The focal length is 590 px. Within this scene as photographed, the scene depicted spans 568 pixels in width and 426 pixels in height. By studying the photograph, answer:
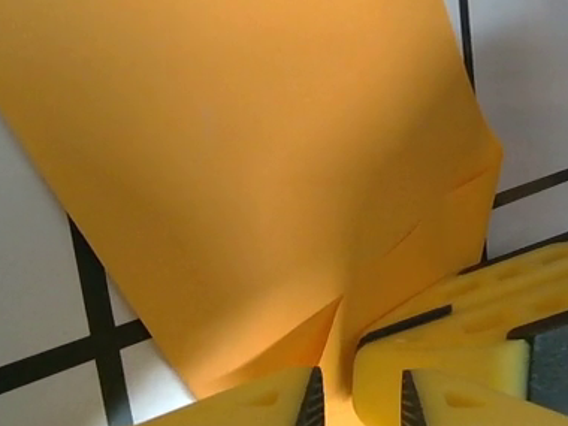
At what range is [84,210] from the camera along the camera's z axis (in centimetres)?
9.5

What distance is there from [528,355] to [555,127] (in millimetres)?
103

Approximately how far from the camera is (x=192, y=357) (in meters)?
0.108

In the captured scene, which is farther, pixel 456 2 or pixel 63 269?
pixel 456 2

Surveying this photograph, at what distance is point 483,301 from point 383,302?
0.023m

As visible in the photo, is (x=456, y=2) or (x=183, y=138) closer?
(x=183, y=138)

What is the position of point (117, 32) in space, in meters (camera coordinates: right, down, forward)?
(-0.026, -0.029, 0.095)

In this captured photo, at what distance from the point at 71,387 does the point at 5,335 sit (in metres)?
0.013

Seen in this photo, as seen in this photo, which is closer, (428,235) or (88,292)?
(88,292)

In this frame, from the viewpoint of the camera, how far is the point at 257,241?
0.114 meters

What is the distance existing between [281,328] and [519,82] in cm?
9.9

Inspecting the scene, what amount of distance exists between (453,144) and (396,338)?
0.054 metres

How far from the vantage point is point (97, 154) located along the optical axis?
0.313ft

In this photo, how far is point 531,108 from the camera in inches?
6.51

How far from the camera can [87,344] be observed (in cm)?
9.8

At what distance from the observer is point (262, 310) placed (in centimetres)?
11.6

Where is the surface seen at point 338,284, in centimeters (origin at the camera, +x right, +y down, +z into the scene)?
(1.2, 1.5, 12.7)

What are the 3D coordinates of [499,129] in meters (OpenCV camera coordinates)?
(0.060, -0.023, 0.157)

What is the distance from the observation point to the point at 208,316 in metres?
0.109

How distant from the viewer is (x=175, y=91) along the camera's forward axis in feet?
0.333

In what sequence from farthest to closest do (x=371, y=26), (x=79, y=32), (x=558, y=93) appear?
(x=558, y=93) → (x=371, y=26) → (x=79, y=32)

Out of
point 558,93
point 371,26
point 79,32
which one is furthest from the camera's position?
point 558,93

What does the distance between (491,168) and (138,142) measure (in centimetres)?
9.7
